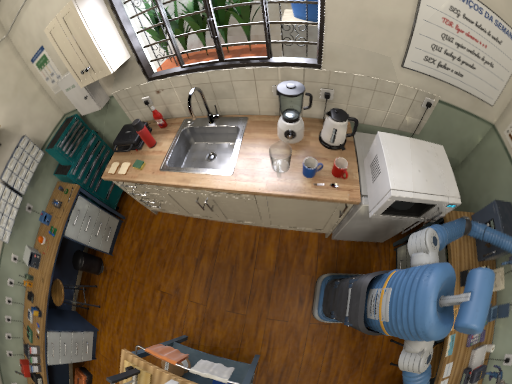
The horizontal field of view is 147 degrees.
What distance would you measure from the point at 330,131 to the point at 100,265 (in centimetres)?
279.2

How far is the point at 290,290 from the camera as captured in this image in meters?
1.609

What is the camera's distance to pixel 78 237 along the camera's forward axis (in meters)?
1.428

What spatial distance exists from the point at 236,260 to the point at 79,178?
1.856 meters

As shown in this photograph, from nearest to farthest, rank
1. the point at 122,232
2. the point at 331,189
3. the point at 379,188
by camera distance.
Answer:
the point at 379,188 < the point at 331,189 < the point at 122,232

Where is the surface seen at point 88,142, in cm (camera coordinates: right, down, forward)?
(-182.1, -53.8, 158.3)

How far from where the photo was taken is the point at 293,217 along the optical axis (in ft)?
4.786

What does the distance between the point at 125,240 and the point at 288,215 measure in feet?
6.442

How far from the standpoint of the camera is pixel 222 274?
5.736ft

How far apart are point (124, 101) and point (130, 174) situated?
689 mm

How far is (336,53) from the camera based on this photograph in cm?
83.4

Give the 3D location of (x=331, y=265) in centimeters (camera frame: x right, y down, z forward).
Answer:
(69.5, 67.7, 166.1)

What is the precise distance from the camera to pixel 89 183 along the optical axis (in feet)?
5.478

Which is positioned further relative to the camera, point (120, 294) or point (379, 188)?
point (120, 294)

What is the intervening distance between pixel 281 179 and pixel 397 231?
1111mm

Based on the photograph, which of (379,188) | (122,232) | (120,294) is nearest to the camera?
(379,188)

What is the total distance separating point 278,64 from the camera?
0.988m

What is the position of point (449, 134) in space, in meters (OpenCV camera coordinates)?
(1.539, -0.457, 1.003)

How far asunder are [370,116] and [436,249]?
3.159 ft

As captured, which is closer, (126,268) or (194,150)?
(194,150)

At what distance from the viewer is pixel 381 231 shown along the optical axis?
136.8 cm

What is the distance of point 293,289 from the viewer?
1.610 metres

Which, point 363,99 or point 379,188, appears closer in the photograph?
point 379,188
